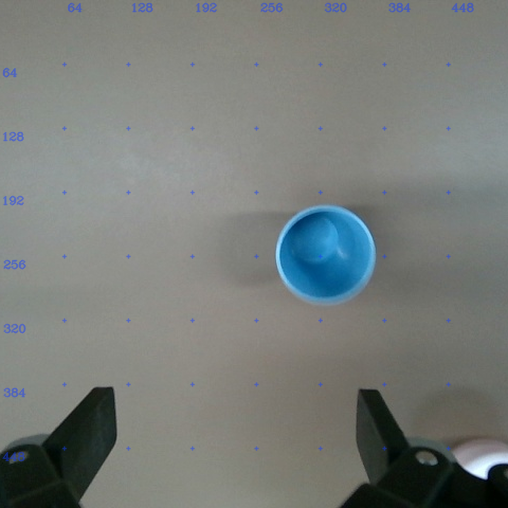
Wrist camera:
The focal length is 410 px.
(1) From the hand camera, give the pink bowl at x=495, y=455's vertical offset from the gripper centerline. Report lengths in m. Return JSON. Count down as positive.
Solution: {"down_m": 0.183}
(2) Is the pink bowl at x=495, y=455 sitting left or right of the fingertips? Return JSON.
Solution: {"estimate": "right"}
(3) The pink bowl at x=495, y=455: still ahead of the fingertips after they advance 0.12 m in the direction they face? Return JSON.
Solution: {"estimate": true}
